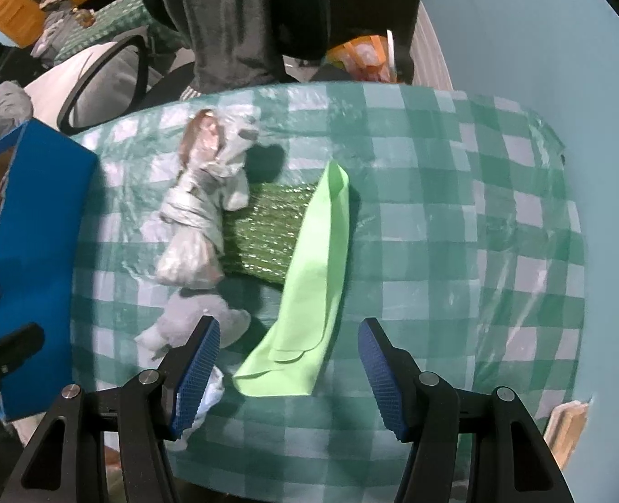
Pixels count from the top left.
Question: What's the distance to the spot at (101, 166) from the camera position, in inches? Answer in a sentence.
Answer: Along the camera's viewing axis, the spot at (101, 166) is 9.9 inches out.

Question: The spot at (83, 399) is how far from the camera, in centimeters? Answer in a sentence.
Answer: From the lens, the spot at (83, 399) is about 5.4 centimeters away.

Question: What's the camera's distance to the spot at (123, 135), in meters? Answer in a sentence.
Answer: The spot at (123, 135) is at a depth of 0.254 meters.

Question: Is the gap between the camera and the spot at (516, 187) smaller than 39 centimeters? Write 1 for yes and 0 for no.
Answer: 1

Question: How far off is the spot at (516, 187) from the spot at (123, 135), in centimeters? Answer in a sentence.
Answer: A straight line from the spot at (123, 135) to the spot at (516, 187) would be 41.6 centimeters long.

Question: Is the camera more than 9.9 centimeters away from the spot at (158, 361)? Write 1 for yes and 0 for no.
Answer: 1

